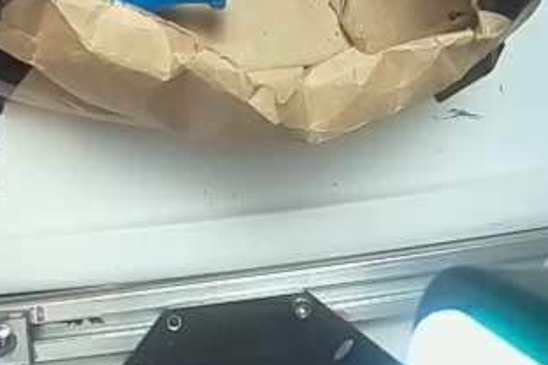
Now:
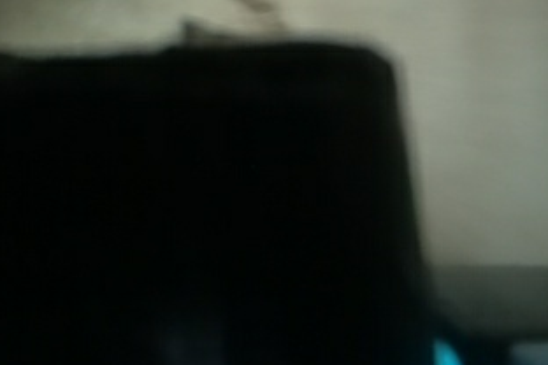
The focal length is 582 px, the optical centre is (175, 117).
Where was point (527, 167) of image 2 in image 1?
out of view
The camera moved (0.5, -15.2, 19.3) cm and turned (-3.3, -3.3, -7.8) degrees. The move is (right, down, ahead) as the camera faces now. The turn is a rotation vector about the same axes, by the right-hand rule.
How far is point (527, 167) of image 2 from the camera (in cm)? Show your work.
In image 1: out of view, so can't triangulate
Depth by eye ≈ 9.2 cm
